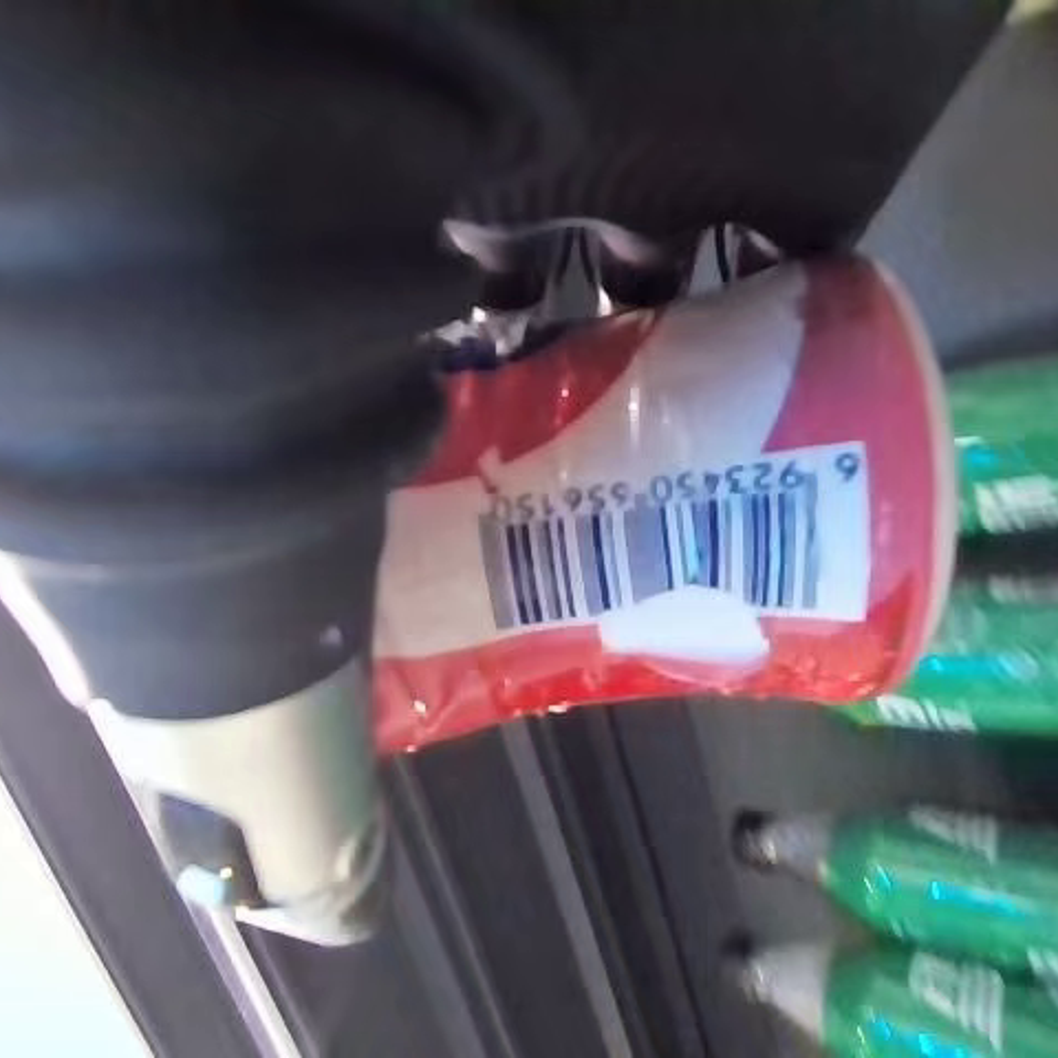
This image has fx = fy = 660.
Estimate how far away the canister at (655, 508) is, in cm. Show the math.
Real span ≈ 5.6 cm
Opposite edges: (632, 314), (677, 695)
Span in the image = √((677 - 632)² + (695 - 314)²) = 384 px
Distance from the camera = focal length · real span / span in the image = 660 · 5.6 / 384 = 9.6 cm
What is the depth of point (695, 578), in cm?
9.2
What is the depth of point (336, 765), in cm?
7.3
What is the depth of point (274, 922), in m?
0.080
